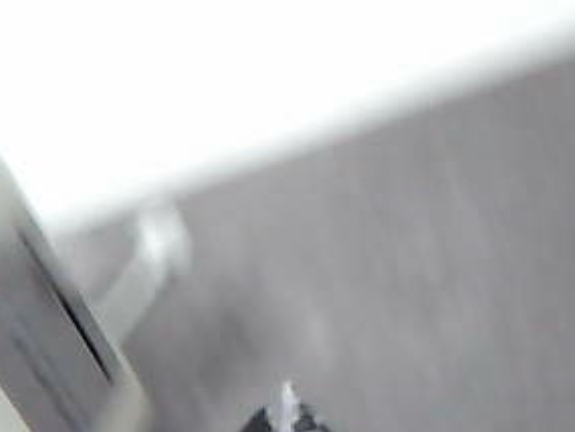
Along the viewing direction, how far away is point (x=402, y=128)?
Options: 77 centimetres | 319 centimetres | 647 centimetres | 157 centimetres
77 centimetres
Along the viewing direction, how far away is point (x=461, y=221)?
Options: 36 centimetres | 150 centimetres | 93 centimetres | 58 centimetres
58 centimetres
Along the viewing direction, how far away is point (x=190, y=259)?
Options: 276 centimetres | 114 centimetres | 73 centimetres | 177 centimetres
73 centimetres
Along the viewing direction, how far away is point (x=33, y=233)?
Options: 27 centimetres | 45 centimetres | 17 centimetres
45 centimetres
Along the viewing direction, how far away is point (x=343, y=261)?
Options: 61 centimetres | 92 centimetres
61 centimetres
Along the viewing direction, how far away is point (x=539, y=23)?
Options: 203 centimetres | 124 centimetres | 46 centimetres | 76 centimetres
76 centimetres
